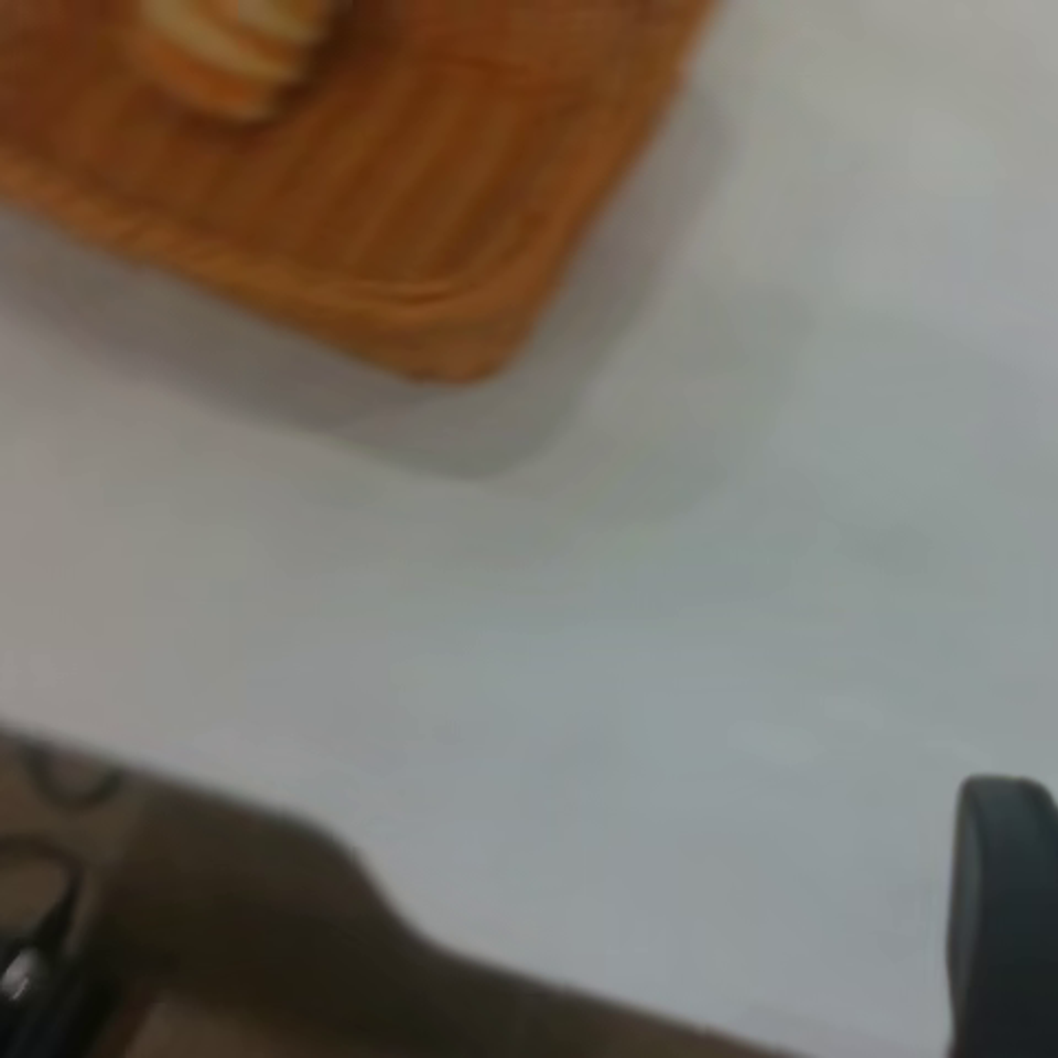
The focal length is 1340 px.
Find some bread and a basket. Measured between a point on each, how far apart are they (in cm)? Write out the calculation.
Bread: at (228, 56), depth ≈ 49.9 cm
Basket: at (404, 219), depth ≈ 50.4 cm
Offset in the image plane ≈ 8.6 cm
Depth offset = 50.4 − 49.9 = 0.5 cm
Straight-line distance = √(offset in the image plane² + depth offset²) = √(8.6² + 0.5²) = 8.6 cm
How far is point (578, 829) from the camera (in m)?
0.421
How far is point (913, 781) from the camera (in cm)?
43.1
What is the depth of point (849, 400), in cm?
49.3
